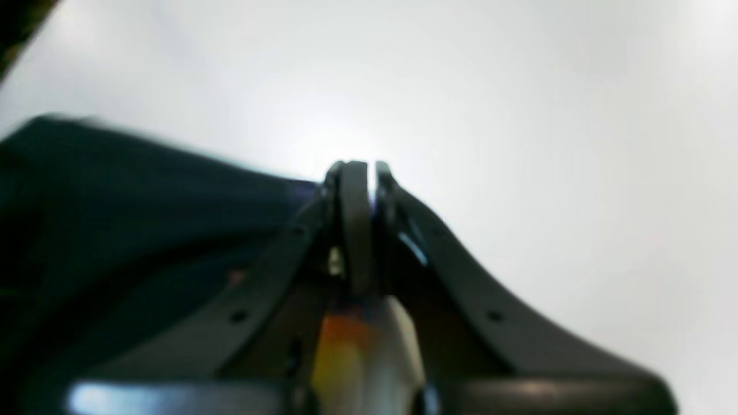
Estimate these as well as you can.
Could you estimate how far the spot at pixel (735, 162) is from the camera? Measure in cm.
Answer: 16.5 cm
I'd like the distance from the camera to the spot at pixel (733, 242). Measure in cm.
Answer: 16.1 cm
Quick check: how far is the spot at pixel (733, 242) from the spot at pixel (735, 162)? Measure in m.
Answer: 0.043 m
